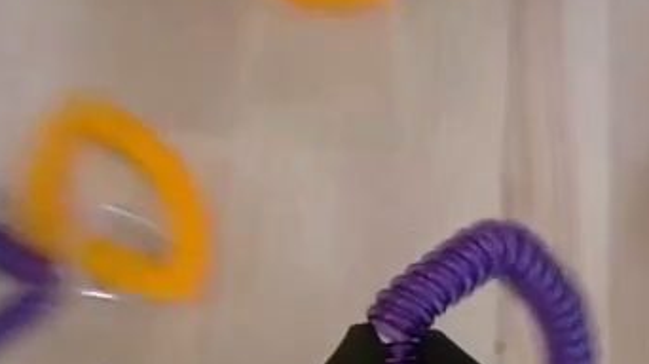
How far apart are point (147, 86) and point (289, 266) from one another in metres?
0.074

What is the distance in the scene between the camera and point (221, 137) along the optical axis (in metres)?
0.205

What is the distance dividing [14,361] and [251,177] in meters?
0.089

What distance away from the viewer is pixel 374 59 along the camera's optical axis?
9.19 inches

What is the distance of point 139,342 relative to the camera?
180 mm

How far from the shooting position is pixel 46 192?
0.595ft

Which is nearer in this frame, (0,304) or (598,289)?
(0,304)

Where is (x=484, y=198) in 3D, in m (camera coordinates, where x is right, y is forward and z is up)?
(0.062, 0.237, -0.007)

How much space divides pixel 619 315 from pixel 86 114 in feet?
0.707

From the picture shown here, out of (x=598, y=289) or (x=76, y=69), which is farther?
(x=598, y=289)

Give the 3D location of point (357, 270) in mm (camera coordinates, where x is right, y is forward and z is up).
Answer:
(11, 210, -31)

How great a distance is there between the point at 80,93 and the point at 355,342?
0.443ft

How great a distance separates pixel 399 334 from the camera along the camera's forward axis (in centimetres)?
9.9

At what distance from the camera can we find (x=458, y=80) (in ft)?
0.804

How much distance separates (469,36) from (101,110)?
144mm

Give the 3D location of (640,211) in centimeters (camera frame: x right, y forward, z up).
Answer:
(13.7, 26.4, -1.3)

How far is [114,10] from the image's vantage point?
7.99 inches

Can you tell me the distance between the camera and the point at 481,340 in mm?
219

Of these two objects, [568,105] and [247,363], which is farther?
[568,105]

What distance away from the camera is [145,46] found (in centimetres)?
20.3

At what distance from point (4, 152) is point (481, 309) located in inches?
6.51
